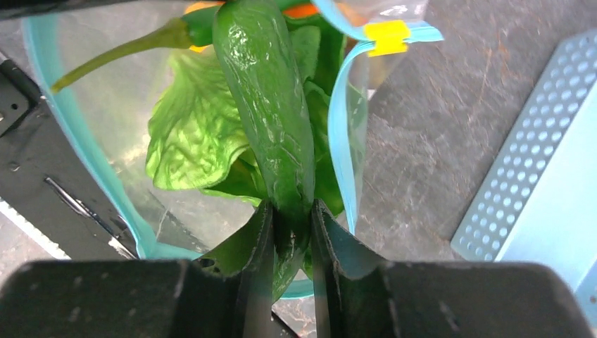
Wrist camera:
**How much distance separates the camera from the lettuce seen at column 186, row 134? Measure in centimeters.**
14.7 cm

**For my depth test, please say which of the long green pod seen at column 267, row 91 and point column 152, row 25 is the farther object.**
Point column 152, row 25

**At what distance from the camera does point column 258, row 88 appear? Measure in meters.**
0.106 m

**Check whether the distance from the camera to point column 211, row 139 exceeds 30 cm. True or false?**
False

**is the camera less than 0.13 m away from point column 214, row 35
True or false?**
True

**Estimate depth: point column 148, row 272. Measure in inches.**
1.3 in

